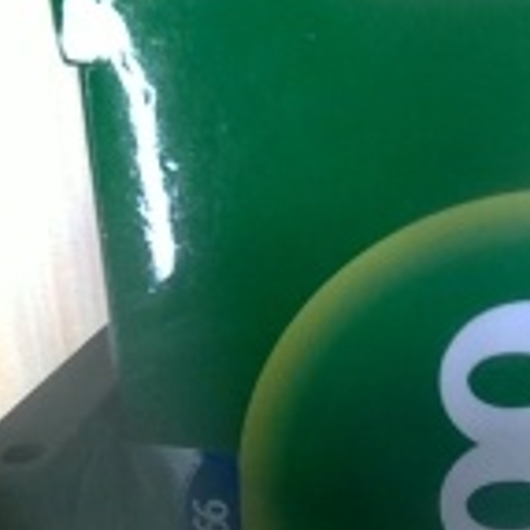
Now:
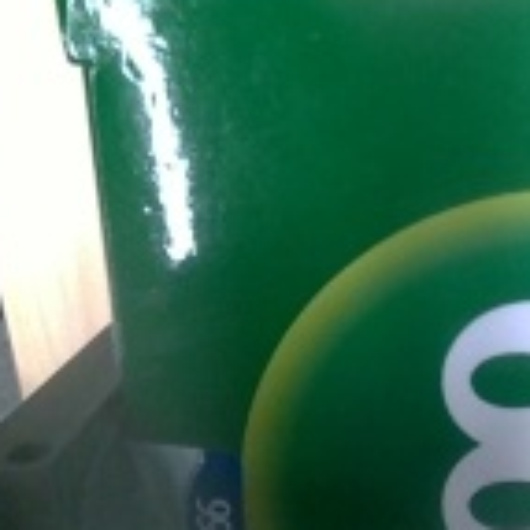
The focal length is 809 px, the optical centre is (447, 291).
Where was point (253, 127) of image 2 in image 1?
moved
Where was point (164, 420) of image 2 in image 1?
moved
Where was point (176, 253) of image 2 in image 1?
moved
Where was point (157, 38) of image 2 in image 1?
moved
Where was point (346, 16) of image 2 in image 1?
moved
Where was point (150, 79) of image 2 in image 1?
moved
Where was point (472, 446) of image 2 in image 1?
moved
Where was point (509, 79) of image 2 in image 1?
moved
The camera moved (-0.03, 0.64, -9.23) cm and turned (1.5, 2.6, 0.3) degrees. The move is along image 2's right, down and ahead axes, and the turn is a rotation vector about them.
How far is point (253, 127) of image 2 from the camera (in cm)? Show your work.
Match in image 1: it moved, so can't triangulate
Depth ≈ 6.7 cm
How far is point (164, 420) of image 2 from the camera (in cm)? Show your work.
Match in image 1: it moved, so can't triangulate
Depth ≈ 7.4 cm
